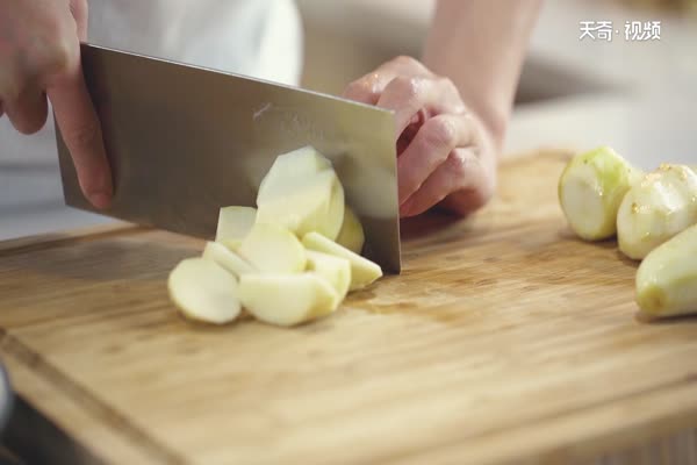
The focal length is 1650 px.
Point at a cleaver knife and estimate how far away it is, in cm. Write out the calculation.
Pixel: (225, 144)
Edges: (56, 128), (395, 174)
Size in the image = sqrt((395 - 56)^2 + (174 - 128)^2) = 342 px
Physical size: about 17.5 cm
Distance from the camera = focal length * physical size / size in the image = 1650 * 17.5 / 342 = 84.4 cm
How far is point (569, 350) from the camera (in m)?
0.745
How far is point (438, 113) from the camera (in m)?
0.893
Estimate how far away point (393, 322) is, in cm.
77.7
